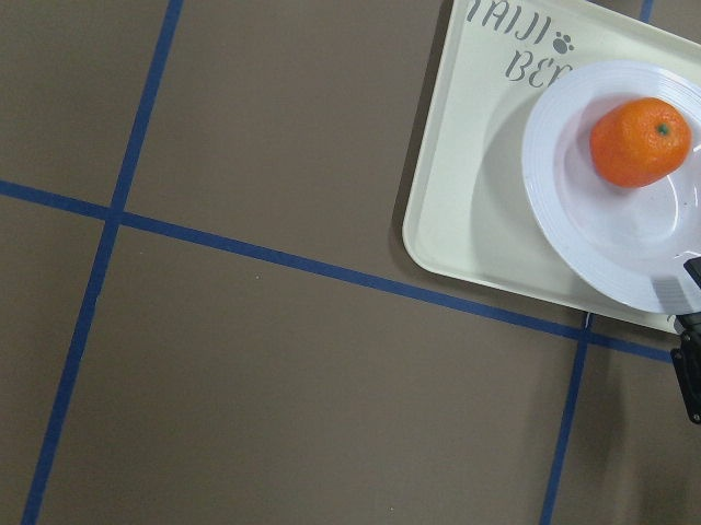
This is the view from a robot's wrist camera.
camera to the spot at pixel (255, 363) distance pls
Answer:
About 39.5cm from the camera.
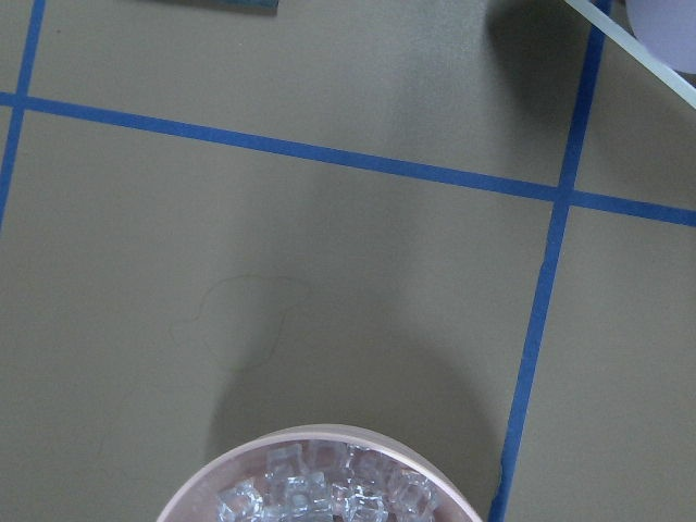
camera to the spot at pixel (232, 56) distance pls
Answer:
About 35.7cm from the camera.
